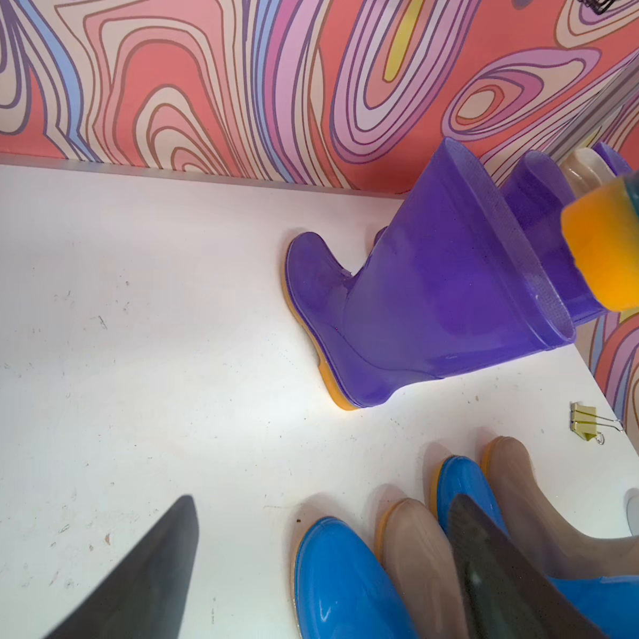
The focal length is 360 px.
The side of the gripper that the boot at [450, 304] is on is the right.
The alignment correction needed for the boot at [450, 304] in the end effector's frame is 100mm right and 32mm down.
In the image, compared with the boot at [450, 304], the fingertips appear lower.
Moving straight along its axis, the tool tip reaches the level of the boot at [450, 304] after 190mm.
